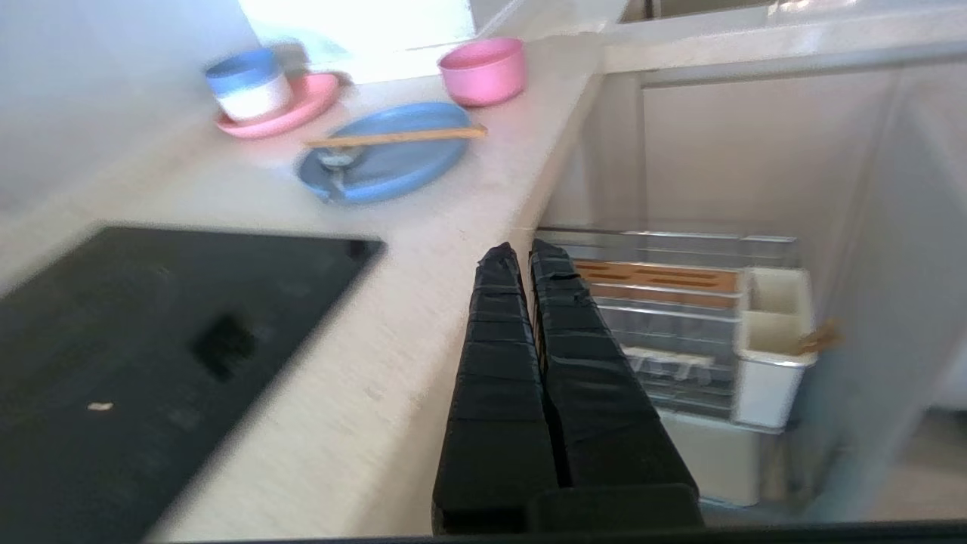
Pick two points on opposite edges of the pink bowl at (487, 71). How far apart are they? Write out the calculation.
Actual span ~ 10.4 cm
Opposite edges: (443, 80), (525, 65)
Span in pixels = sqrt((525 - 443)**2 + (80 - 65)**2) = 83 px
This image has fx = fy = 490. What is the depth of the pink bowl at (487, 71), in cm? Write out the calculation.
Depth = focal length * actual span / span in pixels = 490 * 10.4 / 83 = 61.4 cm
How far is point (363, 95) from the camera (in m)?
0.799
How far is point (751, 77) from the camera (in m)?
0.673
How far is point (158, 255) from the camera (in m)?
0.495
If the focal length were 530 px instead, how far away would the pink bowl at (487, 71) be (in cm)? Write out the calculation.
Depth = focal length * actual span / span in pixels = 530 * 10.4 / 83 = 66.4 cm
